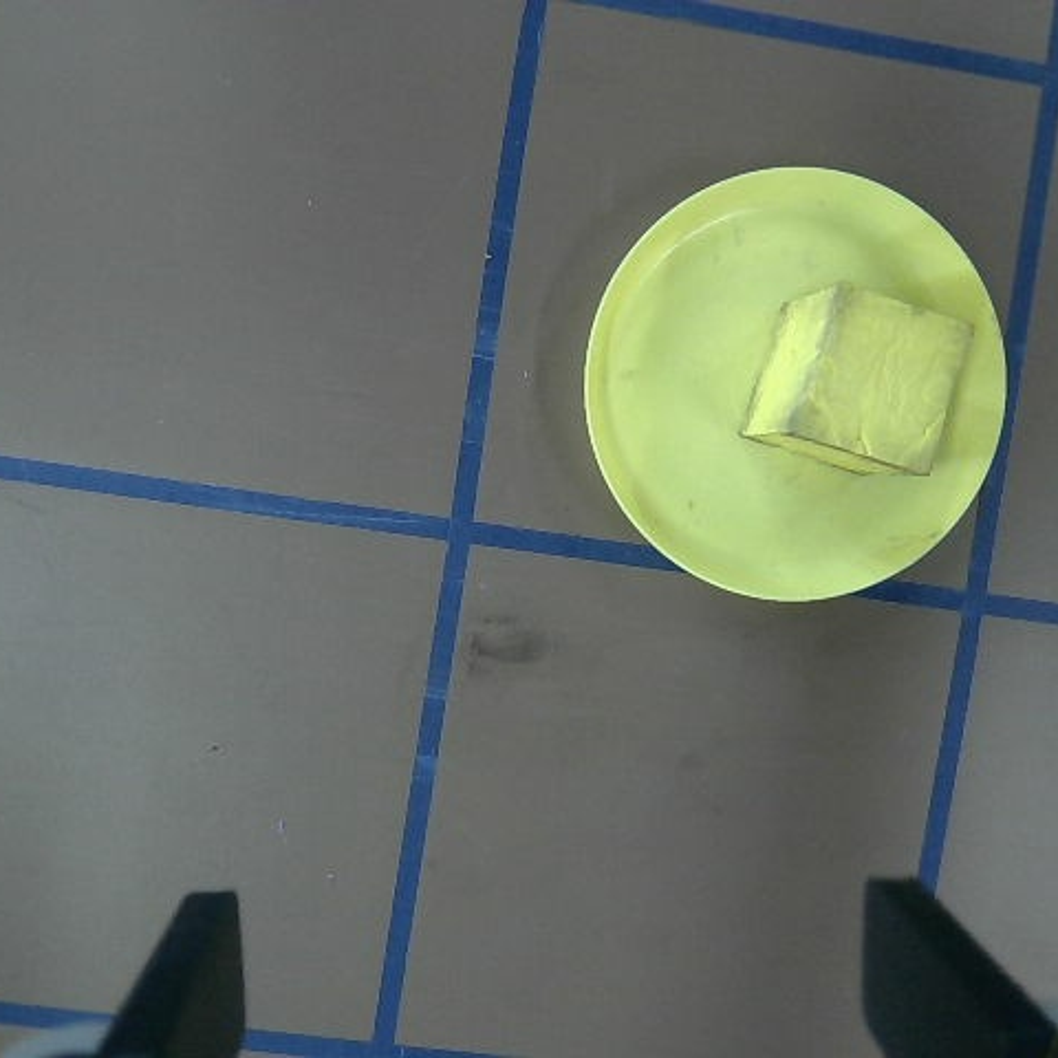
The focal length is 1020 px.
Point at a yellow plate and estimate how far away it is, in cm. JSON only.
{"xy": [768, 523], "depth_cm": 45.3}
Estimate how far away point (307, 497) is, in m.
0.45
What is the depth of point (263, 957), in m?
0.45
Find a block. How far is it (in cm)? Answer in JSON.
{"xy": [856, 384], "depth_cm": 39.5}
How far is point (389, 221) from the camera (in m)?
0.44
